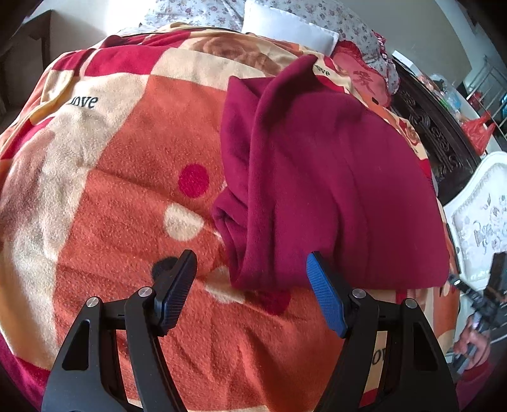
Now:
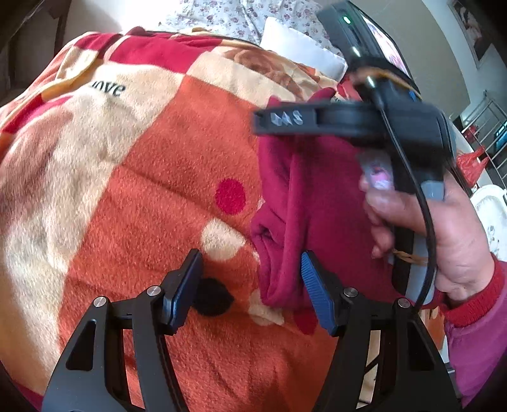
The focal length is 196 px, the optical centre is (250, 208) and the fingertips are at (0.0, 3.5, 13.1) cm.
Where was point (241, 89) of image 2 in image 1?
[203, 77]
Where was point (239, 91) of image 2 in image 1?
[202, 79]
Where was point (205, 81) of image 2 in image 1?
[168, 77]
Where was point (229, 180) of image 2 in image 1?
[192, 165]
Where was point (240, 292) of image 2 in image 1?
[201, 270]
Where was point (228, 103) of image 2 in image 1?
[192, 92]
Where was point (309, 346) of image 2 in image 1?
[279, 328]
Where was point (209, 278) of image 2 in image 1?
[171, 256]
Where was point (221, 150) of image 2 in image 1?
[185, 139]
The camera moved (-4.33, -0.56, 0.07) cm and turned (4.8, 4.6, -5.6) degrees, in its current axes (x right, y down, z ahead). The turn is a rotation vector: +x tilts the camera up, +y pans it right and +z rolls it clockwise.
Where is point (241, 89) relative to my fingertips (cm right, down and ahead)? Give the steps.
In image 1: (203, 77)
Lens distortion: too large to triangulate
Estimated depth ≈ 19.0 cm
Right of the camera ≈ -1.0 cm
Down from the camera ≈ -13.3 cm
From the fingertips = (right, down, depth) − fingertips = (-1.0, -13.3, 19.0) − (0.0, 3.5, 13.1) = (-1.0, -16.8, 5.9) cm
Between the fingers? no
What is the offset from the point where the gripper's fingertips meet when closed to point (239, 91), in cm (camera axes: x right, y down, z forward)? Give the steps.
In image 1: (202, 79)
Lens distortion: too large to triangulate
Estimated depth ≈ 18.9 cm
Right of the camera ≈ -1.2 cm
Down from the camera ≈ -12.9 cm
From the fingertips = (right, down, depth) − fingertips = (-1.2, -12.9, 18.9) − (0.0, 3.5, 13.1) = (-1.2, -16.4, 5.8) cm
Between the fingers? no
